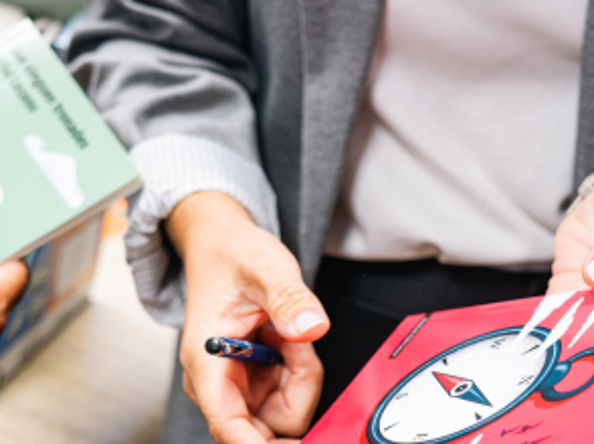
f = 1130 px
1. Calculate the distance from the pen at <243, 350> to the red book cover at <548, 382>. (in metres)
0.142 m
